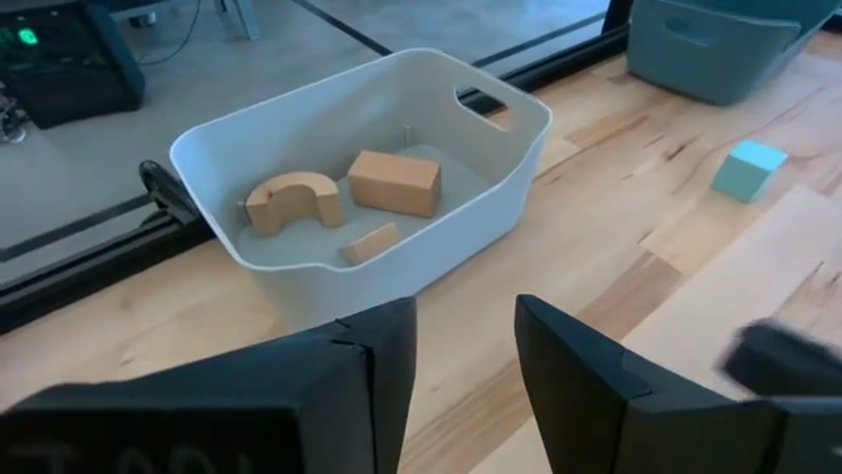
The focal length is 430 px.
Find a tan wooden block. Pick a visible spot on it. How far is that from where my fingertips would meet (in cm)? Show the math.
Where the fingertips would meet: at (464, 316), depth ≈ 11.0 cm
Tan wooden block: at (396, 182), depth ≈ 28.9 cm
Forward = object depth - fingertip depth = 28.9 - 11.0 = 17.9 cm
Right of the fingertips ≈ -2.9 cm
Down from the fingertips ≈ -5.9 cm
Total distance = sqrt(forward^2 + right^2 + down^2) = sqrt(17.9^2 + (-2.9)^2 + (-5.9)^2) = 19.1 cm
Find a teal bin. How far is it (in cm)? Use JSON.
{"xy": [712, 46], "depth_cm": 36.8}
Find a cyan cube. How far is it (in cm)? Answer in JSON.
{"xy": [750, 166], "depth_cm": 29.8}
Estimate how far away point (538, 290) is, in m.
0.265
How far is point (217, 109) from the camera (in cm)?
202.0
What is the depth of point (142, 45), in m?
2.520
